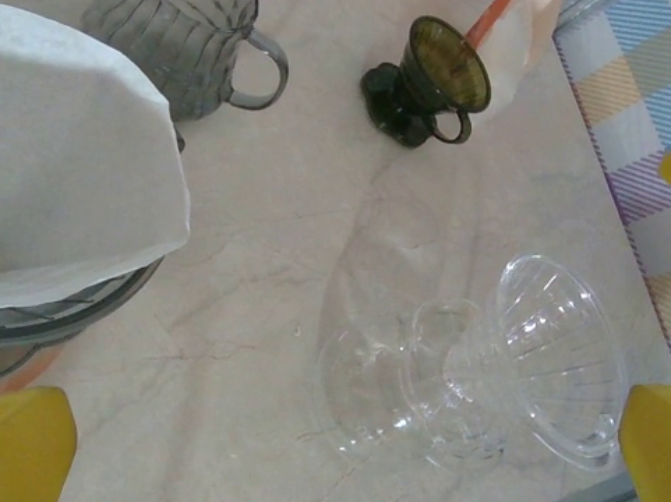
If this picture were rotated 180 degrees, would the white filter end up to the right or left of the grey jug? Right.
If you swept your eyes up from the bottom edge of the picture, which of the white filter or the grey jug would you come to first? The white filter.
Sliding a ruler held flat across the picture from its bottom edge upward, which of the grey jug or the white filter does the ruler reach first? The white filter.
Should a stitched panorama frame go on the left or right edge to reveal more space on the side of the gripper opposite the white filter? Right.
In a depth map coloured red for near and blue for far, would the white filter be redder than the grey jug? Yes.
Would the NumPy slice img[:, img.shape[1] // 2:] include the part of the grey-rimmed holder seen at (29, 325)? No.
